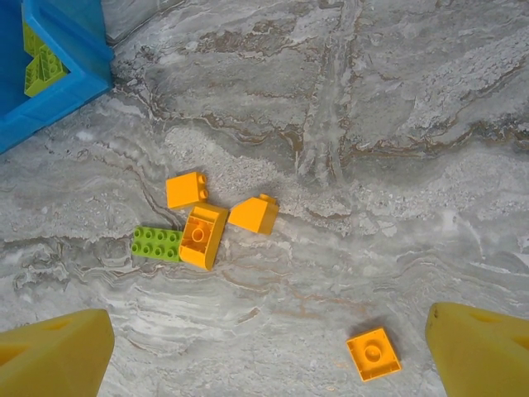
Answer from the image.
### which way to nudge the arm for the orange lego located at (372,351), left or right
Right.

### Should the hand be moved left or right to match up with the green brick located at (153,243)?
Left.

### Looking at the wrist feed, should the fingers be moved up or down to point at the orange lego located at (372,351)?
Down.

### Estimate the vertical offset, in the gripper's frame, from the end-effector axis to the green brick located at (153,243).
0.118 m down.

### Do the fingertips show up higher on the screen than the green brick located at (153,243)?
No.

